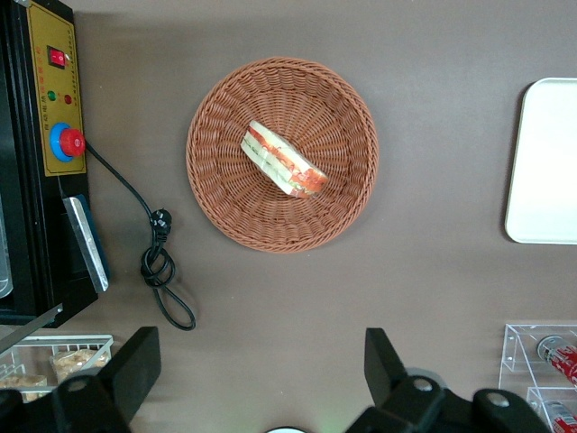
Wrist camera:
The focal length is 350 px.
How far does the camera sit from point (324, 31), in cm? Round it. ~55 centimetres.
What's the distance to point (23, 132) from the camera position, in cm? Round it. ~46 centimetres.
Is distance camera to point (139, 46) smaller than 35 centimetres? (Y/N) N.
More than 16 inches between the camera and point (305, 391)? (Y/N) Y.
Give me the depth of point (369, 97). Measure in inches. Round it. ~22 inches.
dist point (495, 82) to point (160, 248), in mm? ~620 millimetres.
